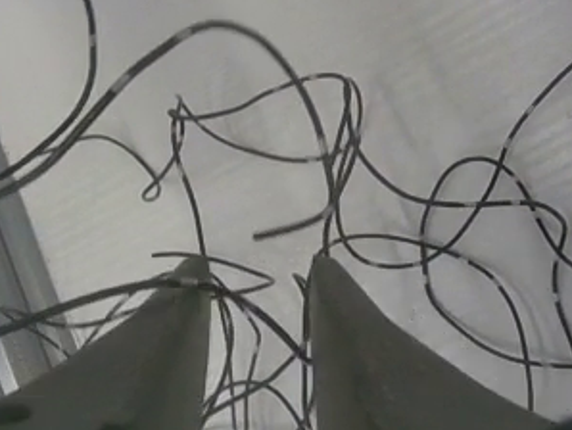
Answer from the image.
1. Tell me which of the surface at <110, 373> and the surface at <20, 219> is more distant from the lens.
The surface at <20, 219>.
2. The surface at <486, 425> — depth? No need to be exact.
Approximately 8 cm.
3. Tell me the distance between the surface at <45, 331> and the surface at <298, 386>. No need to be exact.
Approximately 12 cm.
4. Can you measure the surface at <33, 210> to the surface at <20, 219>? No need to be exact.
Approximately 1 cm.
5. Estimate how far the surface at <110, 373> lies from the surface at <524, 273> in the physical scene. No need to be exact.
Approximately 18 cm.
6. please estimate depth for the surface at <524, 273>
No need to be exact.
Approximately 24 cm.
